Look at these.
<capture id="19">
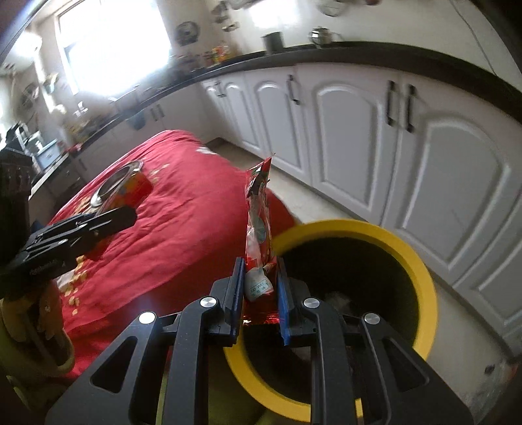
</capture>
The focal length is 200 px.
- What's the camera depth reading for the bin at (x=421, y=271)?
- 18.8 cm.
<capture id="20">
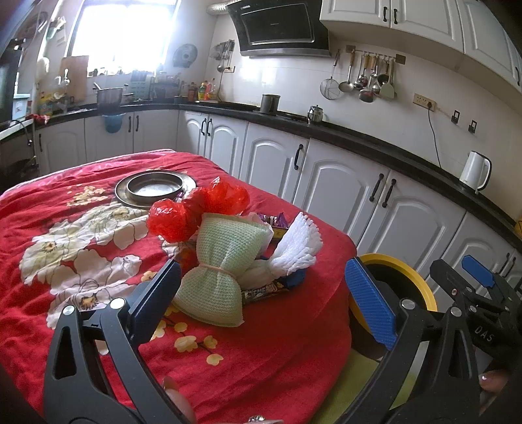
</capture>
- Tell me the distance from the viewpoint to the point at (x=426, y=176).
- 55.9 cm.
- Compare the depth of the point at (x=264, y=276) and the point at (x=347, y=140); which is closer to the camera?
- The point at (x=264, y=276).
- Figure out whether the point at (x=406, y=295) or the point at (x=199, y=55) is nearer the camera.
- The point at (x=406, y=295).
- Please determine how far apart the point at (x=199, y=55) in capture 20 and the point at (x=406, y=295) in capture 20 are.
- 263.0 cm.
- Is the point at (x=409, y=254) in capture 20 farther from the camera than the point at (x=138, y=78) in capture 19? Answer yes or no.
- No.
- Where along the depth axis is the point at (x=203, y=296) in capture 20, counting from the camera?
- 19.2 cm.
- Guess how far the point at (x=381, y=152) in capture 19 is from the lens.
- 50.8 cm.
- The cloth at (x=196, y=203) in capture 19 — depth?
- 30.0 cm.
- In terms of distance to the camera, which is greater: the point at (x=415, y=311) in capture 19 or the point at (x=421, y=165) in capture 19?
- The point at (x=421, y=165) in capture 19.
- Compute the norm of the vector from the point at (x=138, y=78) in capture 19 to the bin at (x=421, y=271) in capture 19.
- 238.3 cm.
